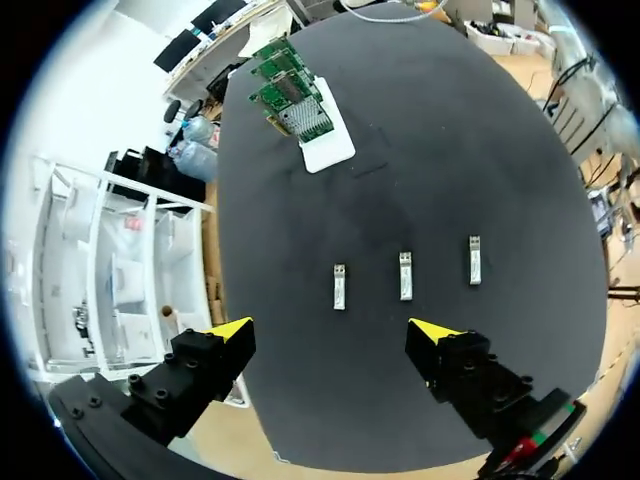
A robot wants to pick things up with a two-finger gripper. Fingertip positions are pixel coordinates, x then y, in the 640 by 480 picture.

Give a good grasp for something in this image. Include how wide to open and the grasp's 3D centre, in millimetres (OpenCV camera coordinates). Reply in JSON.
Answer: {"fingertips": [[460, 260], [486, 259]], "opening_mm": 35, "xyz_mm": [171, 18, 208]}

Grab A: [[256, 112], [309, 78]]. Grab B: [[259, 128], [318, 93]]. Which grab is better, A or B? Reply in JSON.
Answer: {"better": "A", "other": "misses"}

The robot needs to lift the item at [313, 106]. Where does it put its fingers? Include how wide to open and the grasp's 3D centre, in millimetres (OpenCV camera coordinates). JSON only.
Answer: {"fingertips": [[255, 113], [313, 81]], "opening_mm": 82, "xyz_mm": [-56, -176, 202]}

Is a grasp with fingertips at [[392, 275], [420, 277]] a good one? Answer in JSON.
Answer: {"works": true}

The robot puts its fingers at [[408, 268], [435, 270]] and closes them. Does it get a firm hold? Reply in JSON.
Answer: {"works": false, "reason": "finger_hits_object"}

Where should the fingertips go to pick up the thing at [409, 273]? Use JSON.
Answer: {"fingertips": [[391, 276], [420, 275]]}

